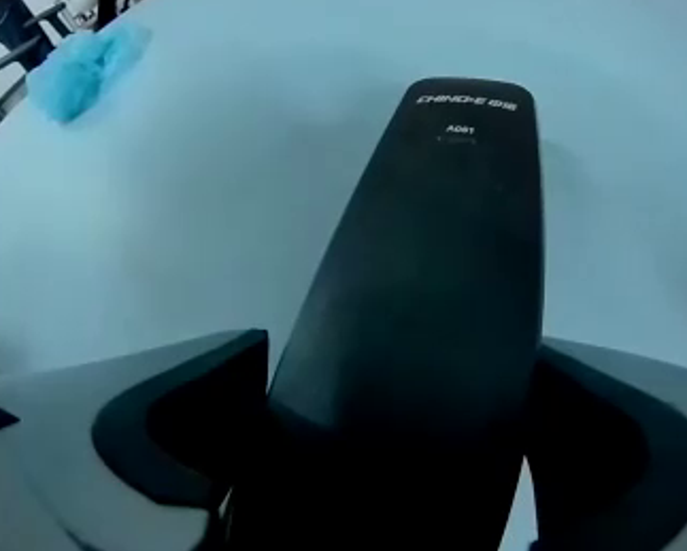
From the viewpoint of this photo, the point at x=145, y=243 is seventeen centimetres away.
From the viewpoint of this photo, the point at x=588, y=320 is eleven centimetres away.
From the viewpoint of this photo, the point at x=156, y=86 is twenty-three centimetres away.
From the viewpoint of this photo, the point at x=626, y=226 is eleven centimetres away.
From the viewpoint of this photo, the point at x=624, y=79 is thirteen centimetres away.
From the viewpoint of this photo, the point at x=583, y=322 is eleven centimetres away.
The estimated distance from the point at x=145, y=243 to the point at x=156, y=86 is sixteen centimetres.
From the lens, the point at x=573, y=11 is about fifteen centimetres away.
